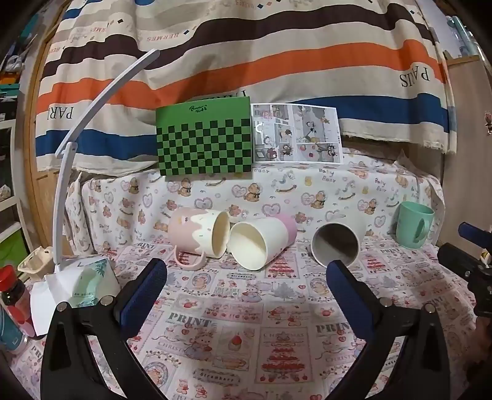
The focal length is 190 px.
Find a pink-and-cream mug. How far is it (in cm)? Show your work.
Position in the image: (197, 231)
Edges: (194, 270), (200, 209)
Size in pixels = sqrt((200 - 194)^2 + (270 - 209)^2) = 61 px
Physical size ≈ 10.1 cm
Distance = focal length * physical size / size in pixels = 190 * 10.1 / 61 = 31.5 cm
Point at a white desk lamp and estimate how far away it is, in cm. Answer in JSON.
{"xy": [127, 75], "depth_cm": 18.9}
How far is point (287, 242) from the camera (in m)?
0.315
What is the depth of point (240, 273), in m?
0.284
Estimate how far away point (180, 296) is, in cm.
22.9
